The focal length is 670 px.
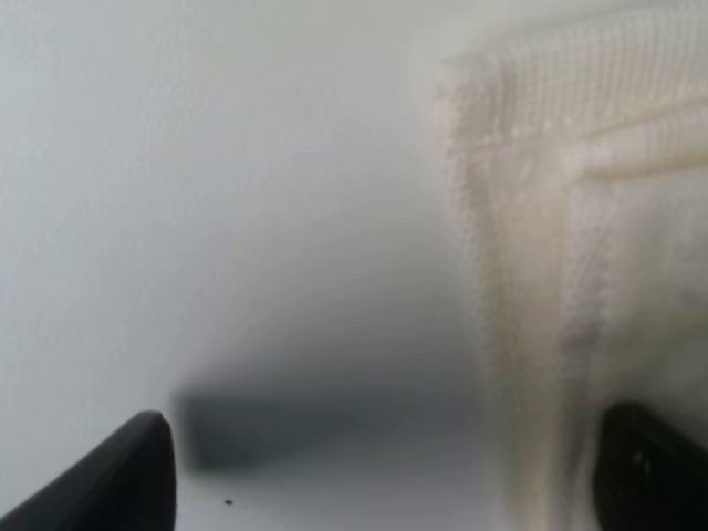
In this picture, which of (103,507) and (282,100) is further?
(282,100)

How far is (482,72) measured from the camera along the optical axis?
10.3 centimetres

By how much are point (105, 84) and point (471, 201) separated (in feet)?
0.200

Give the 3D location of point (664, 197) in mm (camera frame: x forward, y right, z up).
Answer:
(110, 50, 10)

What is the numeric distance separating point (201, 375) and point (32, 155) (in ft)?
0.157

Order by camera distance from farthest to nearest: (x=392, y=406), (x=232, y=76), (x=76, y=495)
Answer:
(x=392, y=406) > (x=232, y=76) > (x=76, y=495)

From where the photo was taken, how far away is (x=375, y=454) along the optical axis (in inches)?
5.17

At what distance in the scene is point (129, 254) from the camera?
0.117 metres

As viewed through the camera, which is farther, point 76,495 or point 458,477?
point 458,477

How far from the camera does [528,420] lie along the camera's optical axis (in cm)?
12.7

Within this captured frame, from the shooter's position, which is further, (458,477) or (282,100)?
(458,477)

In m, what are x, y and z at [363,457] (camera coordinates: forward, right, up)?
(0.132, 0.002, -0.038)

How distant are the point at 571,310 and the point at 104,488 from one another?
0.079 metres

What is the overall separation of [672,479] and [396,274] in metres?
0.051

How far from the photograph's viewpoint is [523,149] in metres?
0.108

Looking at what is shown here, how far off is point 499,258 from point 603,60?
0.035m

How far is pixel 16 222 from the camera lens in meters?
0.115

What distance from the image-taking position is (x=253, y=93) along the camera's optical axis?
0.106m

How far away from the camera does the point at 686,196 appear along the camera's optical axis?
4.33 inches

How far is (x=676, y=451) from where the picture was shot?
9.2 centimetres

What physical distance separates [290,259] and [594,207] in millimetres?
51

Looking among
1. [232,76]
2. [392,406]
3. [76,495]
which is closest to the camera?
[76,495]

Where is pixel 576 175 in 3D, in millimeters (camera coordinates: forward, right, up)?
(109, 36, 14)
